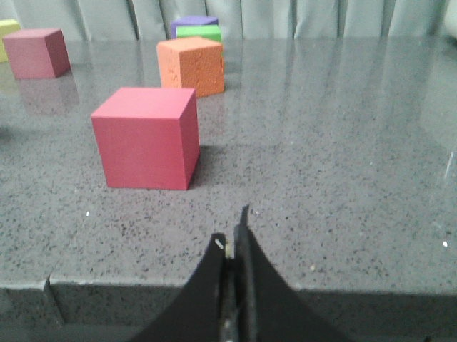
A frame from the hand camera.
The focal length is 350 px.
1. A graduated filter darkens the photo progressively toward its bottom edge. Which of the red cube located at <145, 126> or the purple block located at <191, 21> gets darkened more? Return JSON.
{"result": "the red cube"}
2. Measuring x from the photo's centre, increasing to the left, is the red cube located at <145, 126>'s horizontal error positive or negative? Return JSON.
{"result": "positive"}
